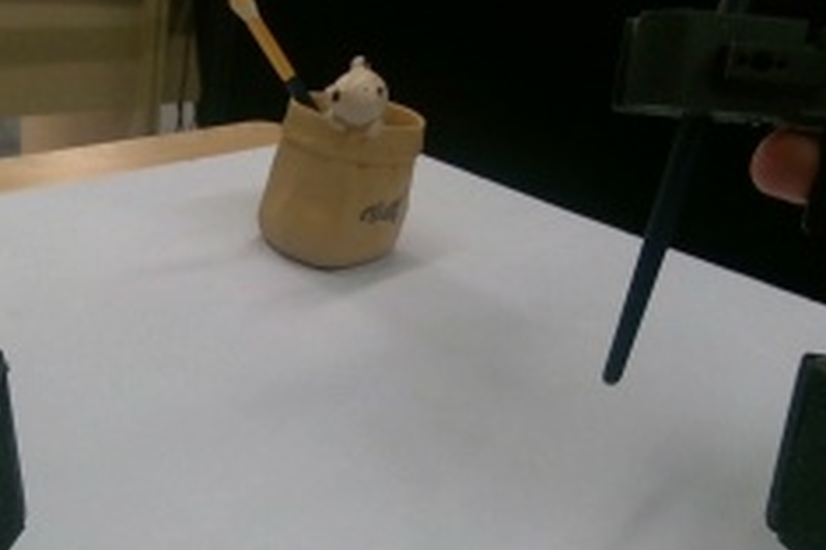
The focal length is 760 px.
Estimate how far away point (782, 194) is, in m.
0.227
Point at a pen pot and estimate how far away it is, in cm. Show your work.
Position in the image: (334, 208)
Opposite edges: (273, 164), (409, 198)
Span in the image = √((409 - 273)² + (198 - 164)²) = 140 px
Real span ≈ 7.6 cm
Depth = focal length · real span / span in the image = 760 · 7.6 / 140 = 41.3 cm
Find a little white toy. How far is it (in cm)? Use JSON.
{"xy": [358, 92], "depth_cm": 35.6}
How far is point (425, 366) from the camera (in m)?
0.340
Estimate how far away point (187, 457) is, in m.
0.261
